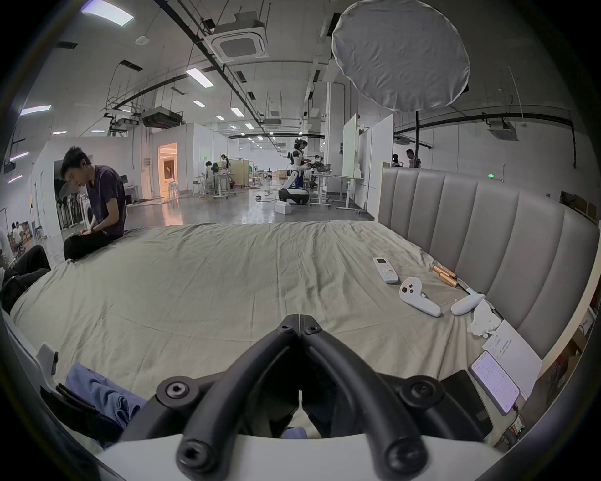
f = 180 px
Range to the surface at (248, 91)? Answer in a sentence. -> The surface at (248, 91) has a depth from the camera of 5330 mm.
What depth does the camera see the surface at (411, 346) at? Answer in a sentence. -> The photo places the surface at (411, 346) at a depth of 260 mm.
Depth-wise, which is further back, the surface at (236, 344) or the surface at (149, 212)? Answer in a sentence. -> Between the surface at (236, 344) and the surface at (149, 212), the greater distance from the camera belongs to the surface at (149, 212).
Find the distance between the surface at (173, 304) and the camera. Answer in a sentence. -> The distance from the camera to the surface at (173, 304) comes out to 338 mm.
How far off is the surface at (160, 315) from the surface at (248, 91)? Answer in a sentence. -> The distance of the surface at (248, 91) from the surface at (160, 315) is about 8205 mm.
Can you tell how far the surface at (263, 168) is from the camera? Answer in a sentence. -> The photo places the surface at (263, 168) at a depth of 6519 mm.
